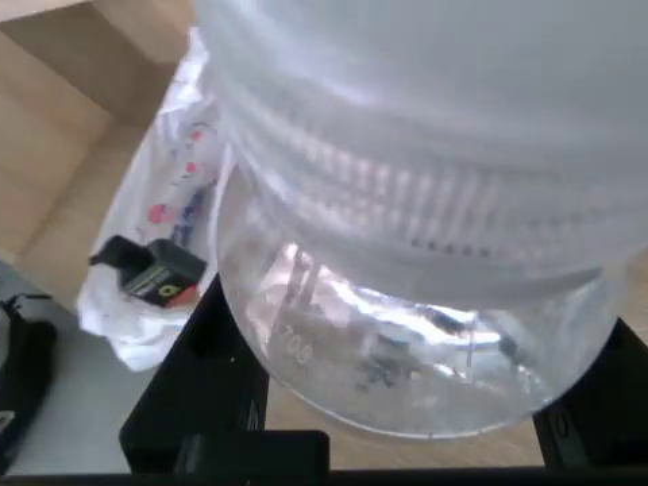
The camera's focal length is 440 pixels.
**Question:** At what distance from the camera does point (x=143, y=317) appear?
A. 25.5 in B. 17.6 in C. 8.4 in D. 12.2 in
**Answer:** B. 17.6 in

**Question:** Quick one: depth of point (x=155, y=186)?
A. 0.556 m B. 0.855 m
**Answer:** A. 0.556 m

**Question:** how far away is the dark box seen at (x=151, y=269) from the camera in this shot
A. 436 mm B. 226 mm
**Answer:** A. 436 mm

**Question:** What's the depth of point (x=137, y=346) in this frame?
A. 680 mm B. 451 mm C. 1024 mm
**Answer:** B. 451 mm

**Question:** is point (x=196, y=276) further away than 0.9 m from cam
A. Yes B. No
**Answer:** B. No

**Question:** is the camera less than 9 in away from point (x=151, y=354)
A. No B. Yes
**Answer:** A. No

